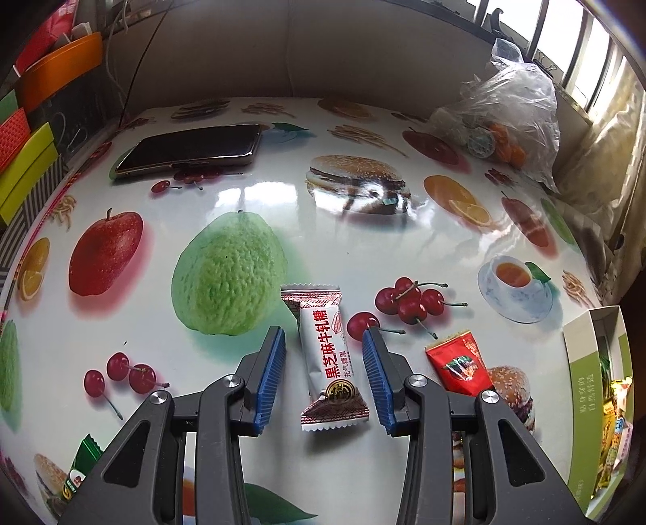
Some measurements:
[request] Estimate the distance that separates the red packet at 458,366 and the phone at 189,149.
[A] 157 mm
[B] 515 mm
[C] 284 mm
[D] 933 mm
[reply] [C] 284 mm
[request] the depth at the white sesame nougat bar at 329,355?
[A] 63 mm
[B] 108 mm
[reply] [B] 108 mm
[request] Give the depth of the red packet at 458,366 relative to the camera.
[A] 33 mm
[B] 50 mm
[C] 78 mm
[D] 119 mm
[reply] [D] 119 mm
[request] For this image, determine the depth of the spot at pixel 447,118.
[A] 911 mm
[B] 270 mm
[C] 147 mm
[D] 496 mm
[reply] [B] 270 mm
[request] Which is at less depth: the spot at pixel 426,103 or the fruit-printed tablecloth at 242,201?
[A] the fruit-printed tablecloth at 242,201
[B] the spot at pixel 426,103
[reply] [A] the fruit-printed tablecloth at 242,201
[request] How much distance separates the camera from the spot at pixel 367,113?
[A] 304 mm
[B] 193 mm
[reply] [A] 304 mm
